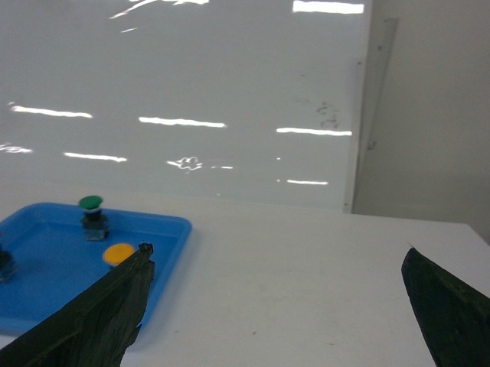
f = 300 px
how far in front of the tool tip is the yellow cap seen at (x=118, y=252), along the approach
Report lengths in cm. 23.4 centimetres.
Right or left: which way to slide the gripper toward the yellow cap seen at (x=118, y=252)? Left.
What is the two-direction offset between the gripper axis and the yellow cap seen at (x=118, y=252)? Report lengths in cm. Left by 19.1 centimetres; down by 20.7 centimetres.
